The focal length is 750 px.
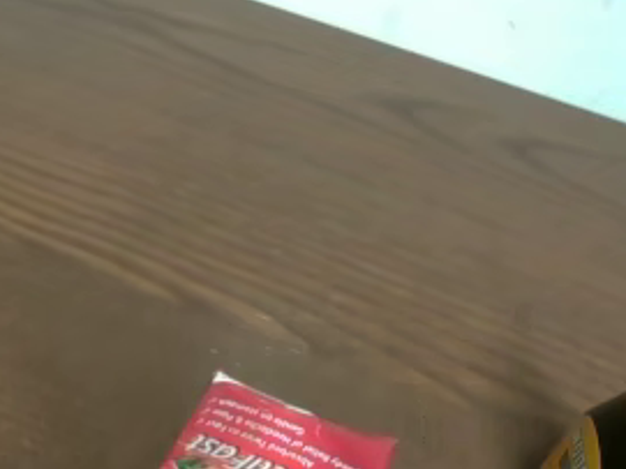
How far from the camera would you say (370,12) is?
1.978ft

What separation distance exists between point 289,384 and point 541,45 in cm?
39.0

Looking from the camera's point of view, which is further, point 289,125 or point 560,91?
point 560,91

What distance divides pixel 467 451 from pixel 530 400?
1.94 inches

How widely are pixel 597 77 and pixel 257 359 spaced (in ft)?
1.323

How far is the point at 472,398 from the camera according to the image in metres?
0.332

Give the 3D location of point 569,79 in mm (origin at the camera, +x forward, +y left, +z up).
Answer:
(598, -197, 119)

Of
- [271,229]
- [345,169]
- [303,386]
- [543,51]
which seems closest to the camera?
[303,386]

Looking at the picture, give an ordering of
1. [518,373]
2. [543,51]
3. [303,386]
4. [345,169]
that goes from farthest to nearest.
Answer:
[543,51]
[345,169]
[518,373]
[303,386]

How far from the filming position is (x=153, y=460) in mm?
266

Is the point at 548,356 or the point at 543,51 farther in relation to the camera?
the point at 543,51

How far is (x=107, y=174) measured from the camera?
392 mm

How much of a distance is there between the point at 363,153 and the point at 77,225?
0.625ft

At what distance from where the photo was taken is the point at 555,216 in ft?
1.544

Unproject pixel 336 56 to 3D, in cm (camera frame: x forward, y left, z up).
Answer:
(57.0, -1.6, 13.2)

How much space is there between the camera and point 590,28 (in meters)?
0.574

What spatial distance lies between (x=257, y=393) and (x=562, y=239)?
26.0 cm

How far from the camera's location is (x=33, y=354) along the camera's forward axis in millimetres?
290

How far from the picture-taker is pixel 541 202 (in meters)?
0.479

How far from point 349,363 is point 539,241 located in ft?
0.556

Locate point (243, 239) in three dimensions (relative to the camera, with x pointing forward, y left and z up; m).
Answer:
(0.378, 0.035, -0.003)

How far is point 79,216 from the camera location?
362 millimetres

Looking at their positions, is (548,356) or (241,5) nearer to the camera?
(548,356)
